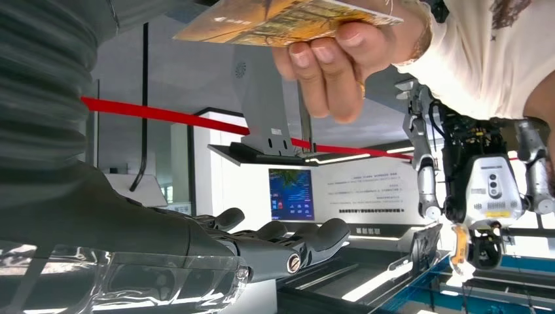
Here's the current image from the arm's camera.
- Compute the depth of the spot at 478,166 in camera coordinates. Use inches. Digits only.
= 60.2
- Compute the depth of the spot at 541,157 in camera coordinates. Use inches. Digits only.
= 60.7
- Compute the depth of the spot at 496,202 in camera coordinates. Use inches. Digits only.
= 58.6
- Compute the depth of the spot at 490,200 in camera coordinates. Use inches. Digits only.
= 58.8
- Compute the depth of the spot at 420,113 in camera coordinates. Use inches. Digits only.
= 68.7
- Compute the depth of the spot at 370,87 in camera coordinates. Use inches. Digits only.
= 130.8
